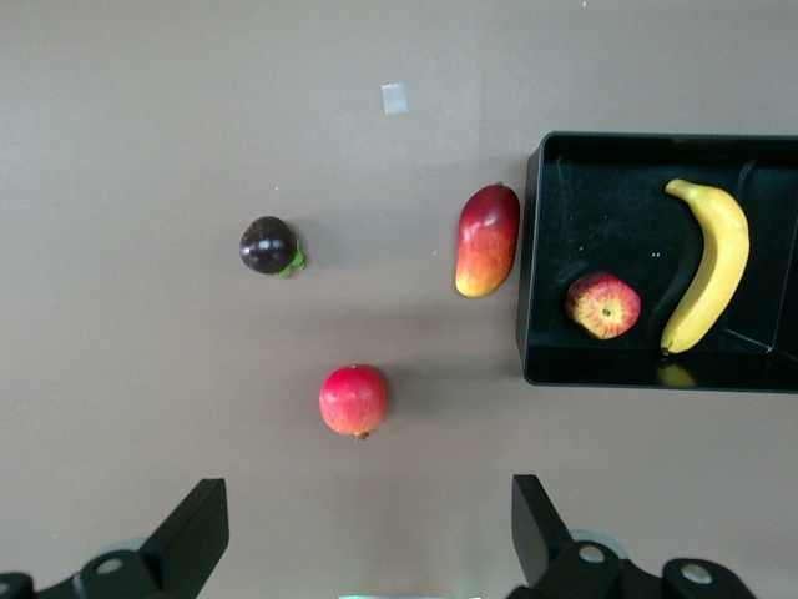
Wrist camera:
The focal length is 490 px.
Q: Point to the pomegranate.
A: (x=355, y=399)
